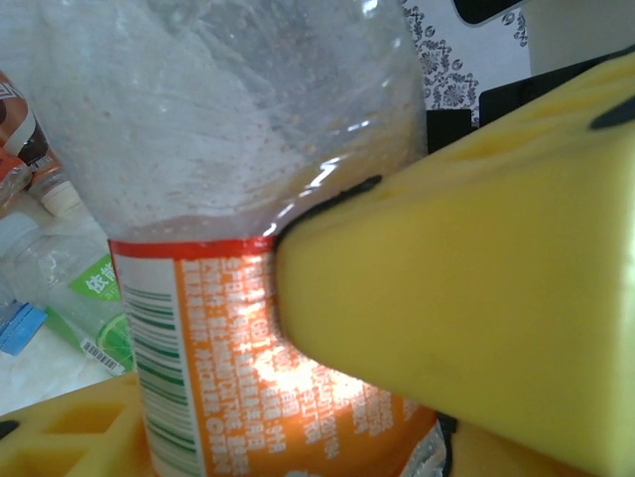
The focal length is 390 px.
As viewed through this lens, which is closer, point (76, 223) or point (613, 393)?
point (613, 393)

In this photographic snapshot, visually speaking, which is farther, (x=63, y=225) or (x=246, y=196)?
(x=63, y=225)

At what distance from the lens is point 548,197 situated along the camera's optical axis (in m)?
0.033

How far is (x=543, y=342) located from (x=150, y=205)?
47mm

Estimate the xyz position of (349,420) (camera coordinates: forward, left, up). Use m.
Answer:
(0.054, -0.005, -0.025)

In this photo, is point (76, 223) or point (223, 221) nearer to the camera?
point (223, 221)

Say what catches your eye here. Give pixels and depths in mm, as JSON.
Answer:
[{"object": "orange-labelled bottle", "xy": [198, 328], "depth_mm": 48}]

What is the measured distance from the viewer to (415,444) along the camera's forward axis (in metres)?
0.062

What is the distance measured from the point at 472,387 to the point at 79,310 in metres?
0.282

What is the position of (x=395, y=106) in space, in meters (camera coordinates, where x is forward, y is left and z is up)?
(0.060, -0.013, 0.021)

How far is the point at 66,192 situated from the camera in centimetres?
31.7

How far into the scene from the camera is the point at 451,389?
0.133 ft

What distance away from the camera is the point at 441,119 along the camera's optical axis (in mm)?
112

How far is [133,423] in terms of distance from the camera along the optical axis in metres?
0.063

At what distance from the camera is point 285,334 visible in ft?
0.162

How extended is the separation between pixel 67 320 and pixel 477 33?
0.567 meters

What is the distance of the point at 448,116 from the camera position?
113 mm
